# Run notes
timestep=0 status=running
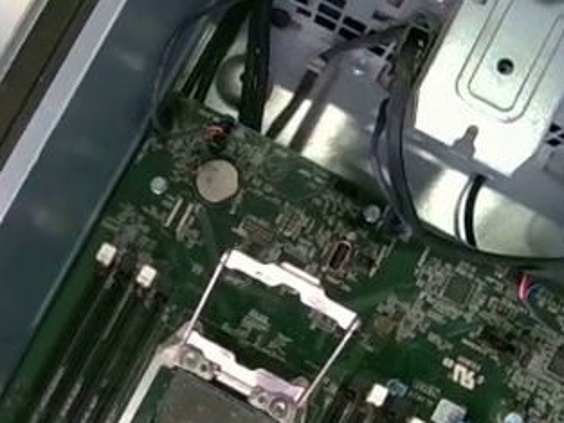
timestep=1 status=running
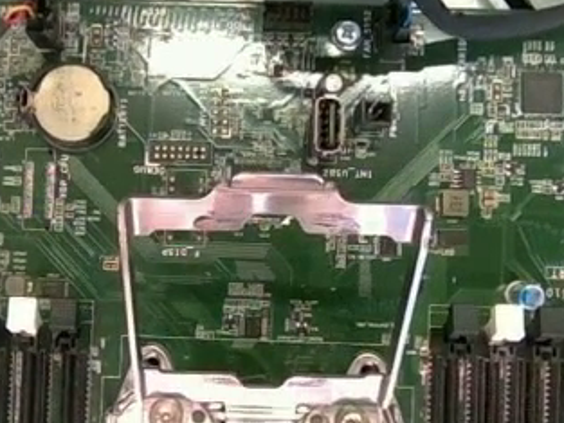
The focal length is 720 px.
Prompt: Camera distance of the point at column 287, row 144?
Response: I'd estimate 189 millimeters.

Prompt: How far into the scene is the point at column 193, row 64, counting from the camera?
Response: It's roughly 189 millimeters from the lens.

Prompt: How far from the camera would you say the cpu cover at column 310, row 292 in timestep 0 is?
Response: It's 285 millimeters away.

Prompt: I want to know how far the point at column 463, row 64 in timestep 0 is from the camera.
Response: The camera is 268 millimeters from the point at column 463, row 64 in timestep 0.

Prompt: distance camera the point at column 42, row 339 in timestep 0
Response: 319 millimeters or so.

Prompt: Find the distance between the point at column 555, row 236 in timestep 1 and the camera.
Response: The camera is 192 millimeters from the point at column 555, row 236 in timestep 1.

